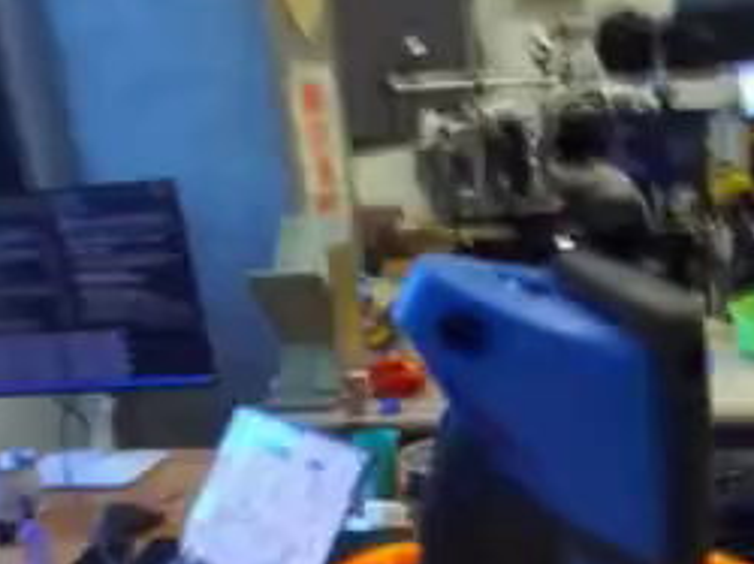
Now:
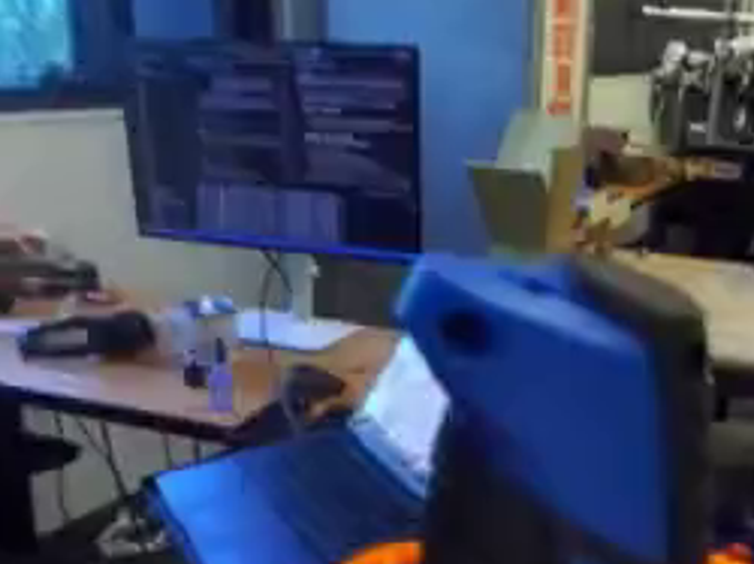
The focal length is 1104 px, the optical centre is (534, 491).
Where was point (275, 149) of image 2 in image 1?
[49, 295]
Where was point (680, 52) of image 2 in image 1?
[436, 123]
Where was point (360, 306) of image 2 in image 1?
[163, 432]
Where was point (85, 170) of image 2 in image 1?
out of view
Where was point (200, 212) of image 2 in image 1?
out of view
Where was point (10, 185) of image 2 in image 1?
out of view
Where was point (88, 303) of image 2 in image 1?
out of view
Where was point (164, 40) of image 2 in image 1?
out of view
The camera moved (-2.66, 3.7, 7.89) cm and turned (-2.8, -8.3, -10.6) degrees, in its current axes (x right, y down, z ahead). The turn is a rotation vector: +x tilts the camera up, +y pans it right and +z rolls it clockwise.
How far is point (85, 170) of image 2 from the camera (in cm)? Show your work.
Same point in image 1: out of view, so can't triangulate
Depth by eye ≈ 273.7 cm
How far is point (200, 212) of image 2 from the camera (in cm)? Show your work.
Same point in image 1: out of view, so can't triangulate
Depth by eye ≈ 204.9 cm
